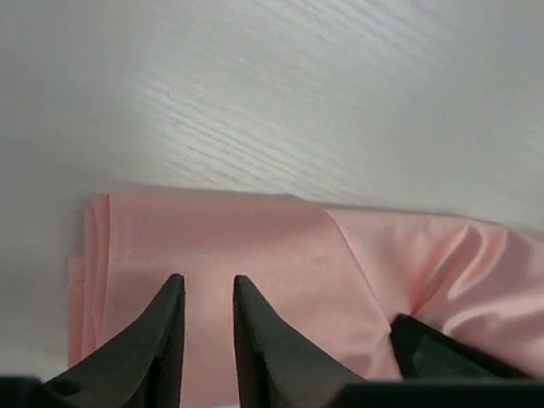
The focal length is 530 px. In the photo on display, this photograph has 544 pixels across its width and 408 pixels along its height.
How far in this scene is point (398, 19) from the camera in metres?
0.208

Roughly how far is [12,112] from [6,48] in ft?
0.067

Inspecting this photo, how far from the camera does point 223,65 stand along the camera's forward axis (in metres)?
0.191

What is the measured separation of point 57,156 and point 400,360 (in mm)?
163

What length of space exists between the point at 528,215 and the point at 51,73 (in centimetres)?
21.2

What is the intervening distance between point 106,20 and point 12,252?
0.292ft

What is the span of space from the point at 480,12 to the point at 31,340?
0.713 ft

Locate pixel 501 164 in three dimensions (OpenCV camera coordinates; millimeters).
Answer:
(99, -17, 240)

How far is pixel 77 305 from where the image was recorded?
19.3 cm

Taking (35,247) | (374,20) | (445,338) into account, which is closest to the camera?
(35,247)

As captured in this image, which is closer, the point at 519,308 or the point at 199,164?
the point at 199,164

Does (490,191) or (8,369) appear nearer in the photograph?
(8,369)

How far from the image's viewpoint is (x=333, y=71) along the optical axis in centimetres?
20.5

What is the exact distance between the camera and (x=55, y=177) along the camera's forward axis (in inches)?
7.16

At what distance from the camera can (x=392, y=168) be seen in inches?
8.80

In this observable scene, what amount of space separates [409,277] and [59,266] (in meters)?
0.141

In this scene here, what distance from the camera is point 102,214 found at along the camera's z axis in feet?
0.615

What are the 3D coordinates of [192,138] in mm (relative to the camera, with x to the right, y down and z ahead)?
(-29, -24, 194)

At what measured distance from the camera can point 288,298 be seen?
0.679 ft

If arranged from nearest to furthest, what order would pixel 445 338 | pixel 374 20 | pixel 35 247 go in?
pixel 35 247 < pixel 374 20 < pixel 445 338

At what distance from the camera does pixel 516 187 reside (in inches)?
9.67

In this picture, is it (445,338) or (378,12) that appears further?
(445,338)

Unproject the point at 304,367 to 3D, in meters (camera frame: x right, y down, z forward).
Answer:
(0.005, 0.026, 0.085)
